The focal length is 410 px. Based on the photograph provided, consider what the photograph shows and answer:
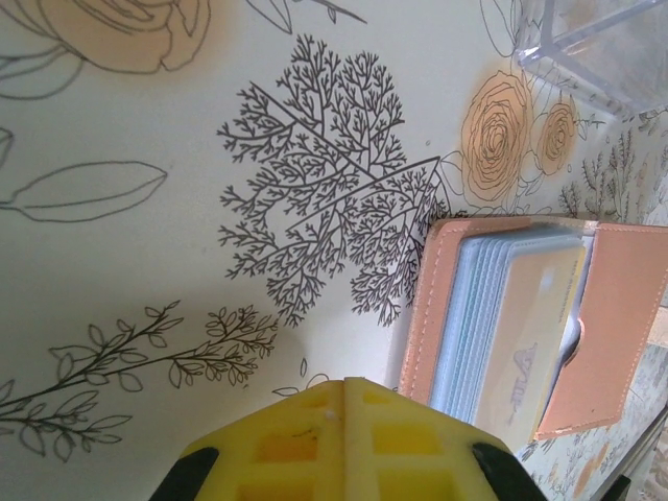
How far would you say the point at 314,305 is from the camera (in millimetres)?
95

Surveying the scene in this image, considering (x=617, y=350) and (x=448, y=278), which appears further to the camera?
(x=617, y=350)

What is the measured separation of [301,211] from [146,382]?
4.4 centimetres

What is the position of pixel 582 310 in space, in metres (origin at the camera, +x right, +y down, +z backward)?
(0.101, 0.024, -0.166)

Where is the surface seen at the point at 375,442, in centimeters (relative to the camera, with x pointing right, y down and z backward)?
(0.7, 3.4, -7.2)

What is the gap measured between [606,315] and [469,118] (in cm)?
11.8

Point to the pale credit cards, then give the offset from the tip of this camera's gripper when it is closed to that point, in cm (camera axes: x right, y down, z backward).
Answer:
[522,334], offset (5.7, -0.8, -3.6)

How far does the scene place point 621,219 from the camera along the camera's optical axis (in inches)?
8.94

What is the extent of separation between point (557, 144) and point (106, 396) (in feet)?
0.533

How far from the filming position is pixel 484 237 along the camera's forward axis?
111 mm

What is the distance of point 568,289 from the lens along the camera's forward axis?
140 millimetres

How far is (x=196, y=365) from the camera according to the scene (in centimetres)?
7.9

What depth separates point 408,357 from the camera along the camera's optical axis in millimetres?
118

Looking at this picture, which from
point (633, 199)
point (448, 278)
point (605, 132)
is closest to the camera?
point (448, 278)

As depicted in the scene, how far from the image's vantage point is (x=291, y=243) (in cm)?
8.6

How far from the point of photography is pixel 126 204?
2.51 inches

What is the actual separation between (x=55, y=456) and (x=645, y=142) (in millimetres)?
278

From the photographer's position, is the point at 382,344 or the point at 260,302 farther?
the point at 382,344
